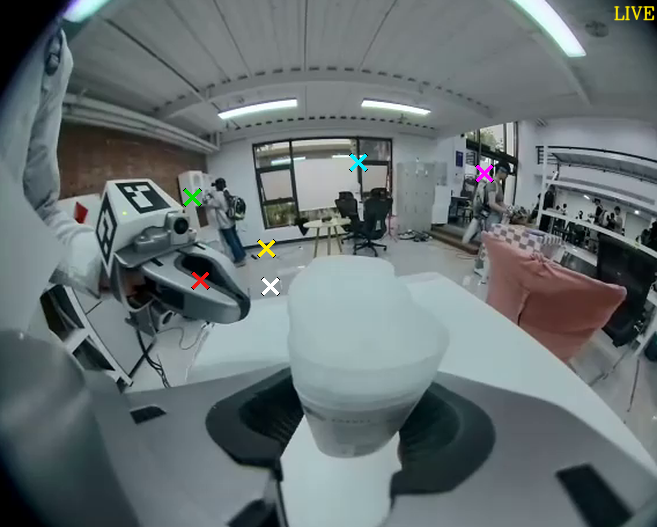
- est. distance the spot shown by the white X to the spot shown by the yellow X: 2.3 m.
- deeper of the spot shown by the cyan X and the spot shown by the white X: The spot shown by the cyan X.
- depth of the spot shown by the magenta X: 4.5 m.
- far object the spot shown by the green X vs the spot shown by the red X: The spot shown by the green X.
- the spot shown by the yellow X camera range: 4.8 m.
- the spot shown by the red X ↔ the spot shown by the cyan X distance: 5.4 m.
